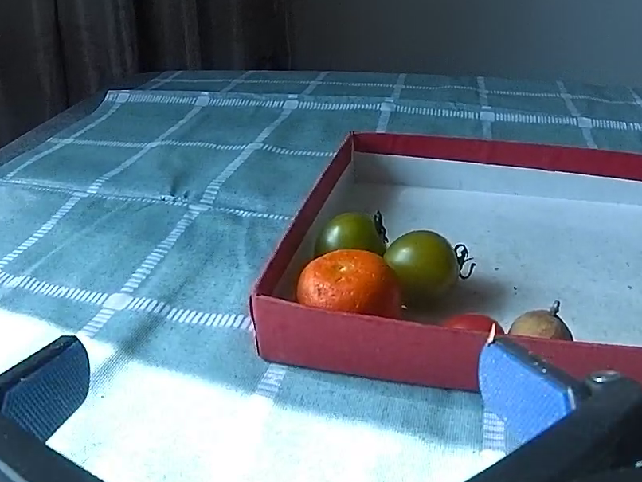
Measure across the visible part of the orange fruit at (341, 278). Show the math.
Physical span: about 4.1 cm
Edges: (300, 274), (398, 285)
Span in pixels = sqrt((398 - 300)^2 + (285 - 274)^2) = 99 px
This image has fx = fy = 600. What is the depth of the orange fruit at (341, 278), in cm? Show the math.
Depth = focal length * physical span / span in pixels = 600 * 4.1 / 99 = 24.8 cm
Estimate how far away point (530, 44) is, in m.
1.134
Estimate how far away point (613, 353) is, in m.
0.185
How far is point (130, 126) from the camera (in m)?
0.540
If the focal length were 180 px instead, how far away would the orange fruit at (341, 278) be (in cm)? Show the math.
Depth = focal length * physical span / span in pixels = 180 * 4.1 / 99 = 7.5 cm
